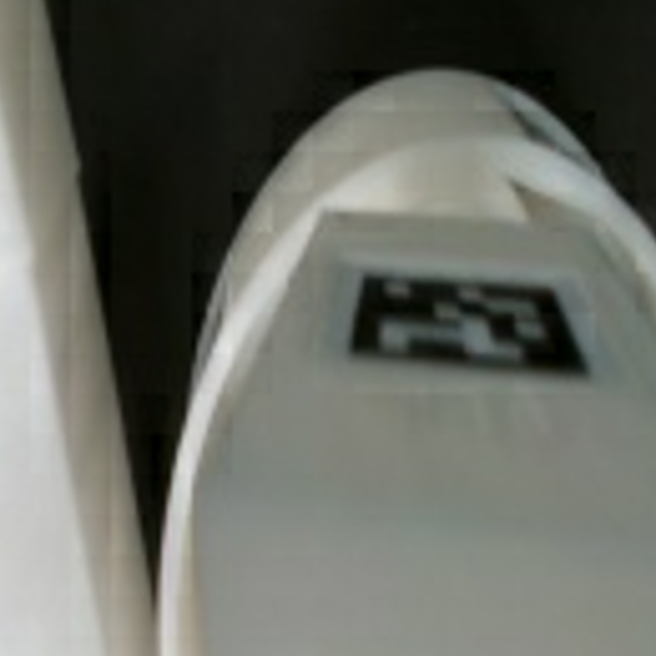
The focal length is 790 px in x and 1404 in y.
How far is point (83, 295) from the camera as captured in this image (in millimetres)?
147

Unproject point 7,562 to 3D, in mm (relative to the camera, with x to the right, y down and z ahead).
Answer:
(-54, 22, 133)

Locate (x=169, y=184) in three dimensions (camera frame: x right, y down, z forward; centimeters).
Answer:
(-3.0, -1.5, 15.3)

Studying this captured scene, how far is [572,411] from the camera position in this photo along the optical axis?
6.1 cm

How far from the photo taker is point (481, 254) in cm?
9.3

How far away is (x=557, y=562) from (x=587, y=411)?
1.5cm

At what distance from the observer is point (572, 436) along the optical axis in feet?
0.191

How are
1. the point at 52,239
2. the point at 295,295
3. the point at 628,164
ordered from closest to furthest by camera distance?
the point at 295,295
the point at 52,239
the point at 628,164

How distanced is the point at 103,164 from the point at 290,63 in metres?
0.037

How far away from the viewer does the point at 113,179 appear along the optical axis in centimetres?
15.2

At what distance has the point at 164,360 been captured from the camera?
16.0 cm

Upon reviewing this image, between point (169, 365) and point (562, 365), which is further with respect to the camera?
point (169, 365)

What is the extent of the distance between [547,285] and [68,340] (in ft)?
0.279

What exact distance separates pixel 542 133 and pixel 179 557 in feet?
0.254

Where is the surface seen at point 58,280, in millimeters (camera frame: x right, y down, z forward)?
(-46, -5, 135)

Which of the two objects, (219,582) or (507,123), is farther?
(507,123)

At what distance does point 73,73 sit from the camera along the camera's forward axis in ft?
0.486

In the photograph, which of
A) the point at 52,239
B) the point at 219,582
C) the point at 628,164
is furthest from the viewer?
the point at 628,164

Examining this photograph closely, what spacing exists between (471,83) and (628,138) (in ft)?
0.106

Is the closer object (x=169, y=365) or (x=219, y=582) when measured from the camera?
(x=219, y=582)

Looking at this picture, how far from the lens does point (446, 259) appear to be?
3.60 inches

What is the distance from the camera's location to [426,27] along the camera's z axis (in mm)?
149

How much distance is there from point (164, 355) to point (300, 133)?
1.47 inches
